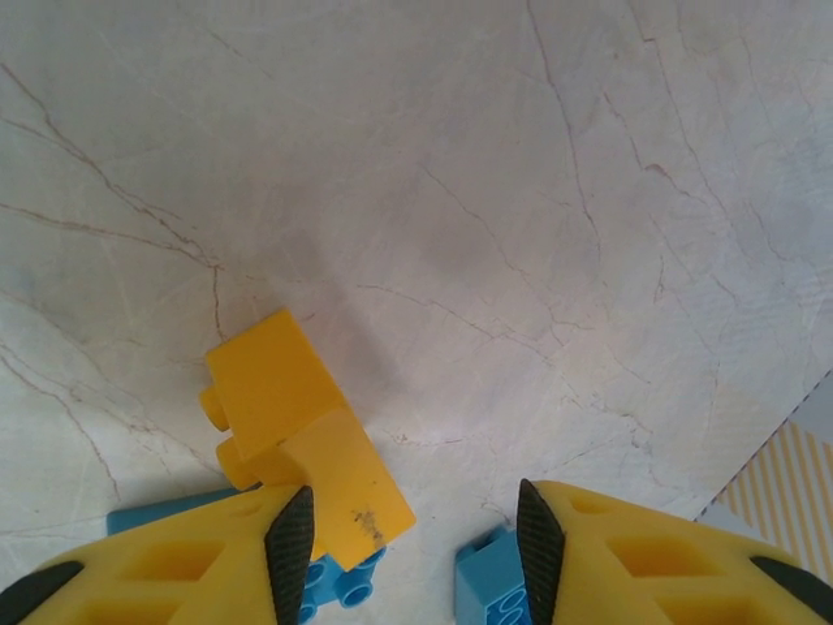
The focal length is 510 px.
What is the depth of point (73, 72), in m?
0.071
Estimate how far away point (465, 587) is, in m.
0.198
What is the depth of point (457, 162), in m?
0.110
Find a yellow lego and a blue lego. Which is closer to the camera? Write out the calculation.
Yellow lego: pixel (296, 430), depth ≈ 8.4 cm
Blue lego: pixel (490, 591), depth ≈ 19.0 cm
Comparison: 8.4 < 19.0
Closer to the camera: yellow lego
